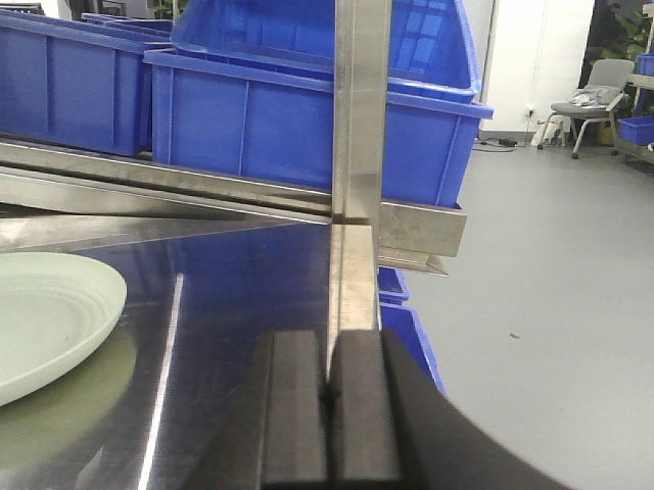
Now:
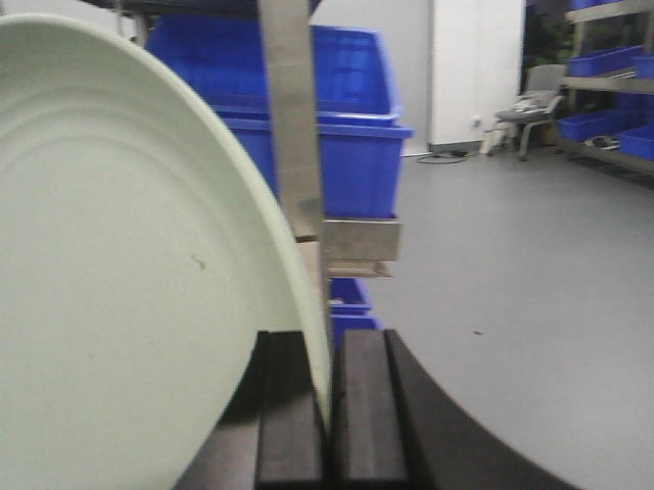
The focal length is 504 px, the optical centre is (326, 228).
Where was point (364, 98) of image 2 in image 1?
[433, 69]
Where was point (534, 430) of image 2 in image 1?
[568, 449]
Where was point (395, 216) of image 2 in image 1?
[460, 207]
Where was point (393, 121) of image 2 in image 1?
[471, 98]
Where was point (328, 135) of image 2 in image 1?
[395, 105]
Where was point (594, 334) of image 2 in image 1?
[640, 353]
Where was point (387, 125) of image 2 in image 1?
[464, 101]
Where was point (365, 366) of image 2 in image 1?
on the gripper
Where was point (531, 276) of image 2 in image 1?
[576, 281]
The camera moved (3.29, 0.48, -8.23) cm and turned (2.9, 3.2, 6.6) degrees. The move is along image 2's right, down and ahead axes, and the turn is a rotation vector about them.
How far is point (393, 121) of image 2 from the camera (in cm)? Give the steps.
In image 1: (471, 98)
Lens distortion: small
Without the rotation = (471, 98) rotated by (-2.9, -3.2, -6.6) degrees = (426, 113)
Shift in x = 426 - 393 = 33 px
Pixels from centre = 426 - 326 = 100 px
Depth = (focal length * move right - pixels from centre * move ahead) / shift = (504 * 3.29 - 100 * (-8.23)) / 33 = (1658.16 - (-823)) / 33 = 2481.16 / 33 = 75.2 cm
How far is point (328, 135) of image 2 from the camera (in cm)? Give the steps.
In image 1: (395, 105)
Lens distortion: small
Without the rotation = (395, 105) rotated by (-2.9, -3.2, -6.6) degrees = (353, 127)
Shift in x = 353 - 328 = 25 px
Pixels from centre = 353 - 326 = 27 px
Depth = (focal length * move right - pixels from centre * move ahead) / shift = (504 * 3.29 - 27 * (-8.23)) / 25 = (1658.16 - (-222.21)) / 25 = 1880.37 / 25 = 75.2 cm
